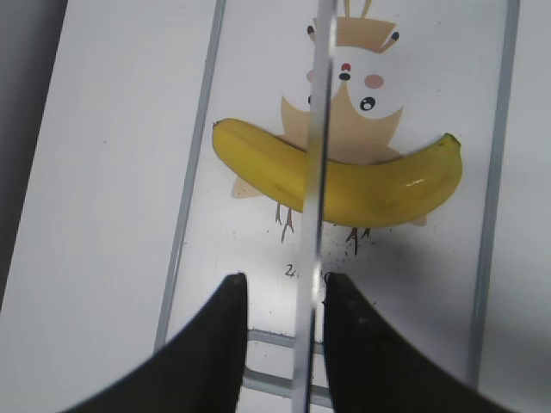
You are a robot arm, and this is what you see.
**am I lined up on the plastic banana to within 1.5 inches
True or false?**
False.

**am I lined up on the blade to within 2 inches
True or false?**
False.

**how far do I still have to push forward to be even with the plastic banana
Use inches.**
5.4

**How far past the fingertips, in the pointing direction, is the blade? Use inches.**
8.7

